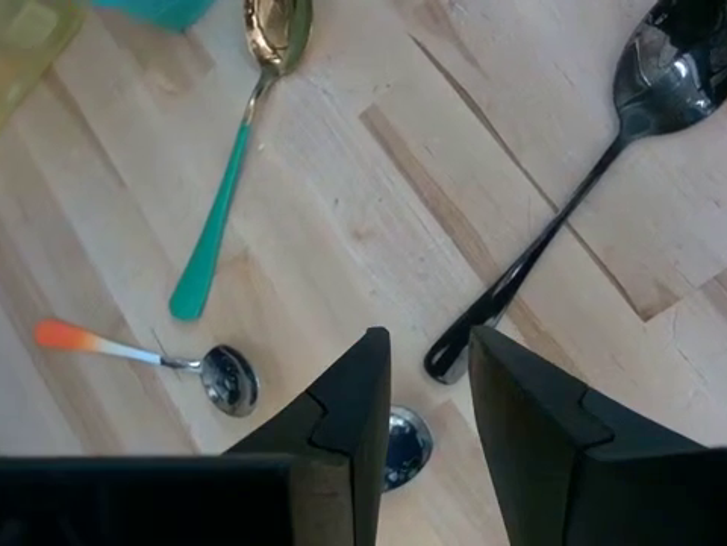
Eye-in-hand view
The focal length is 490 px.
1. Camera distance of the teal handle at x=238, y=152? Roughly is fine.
The teal handle at x=238, y=152 sits about 26 centimeters away.
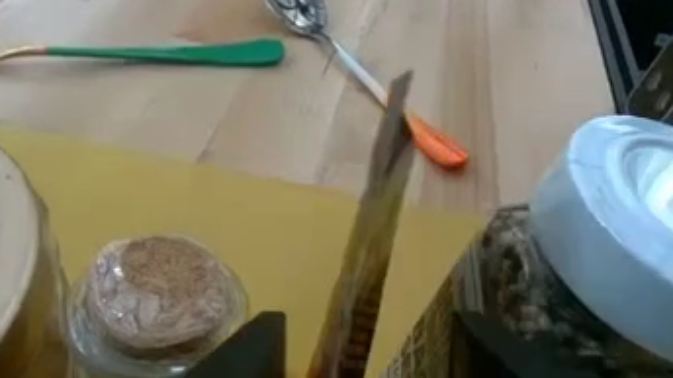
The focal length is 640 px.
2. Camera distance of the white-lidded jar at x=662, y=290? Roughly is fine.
The white-lidded jar at x=662, y=290 sits about 8 centimeters away.
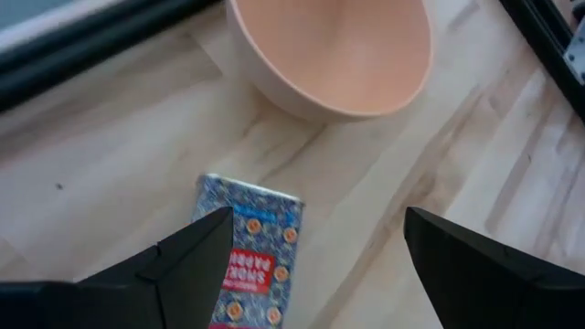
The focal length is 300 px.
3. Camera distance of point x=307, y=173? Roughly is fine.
Point x=307, y=173 sits about 24 centimeters away.
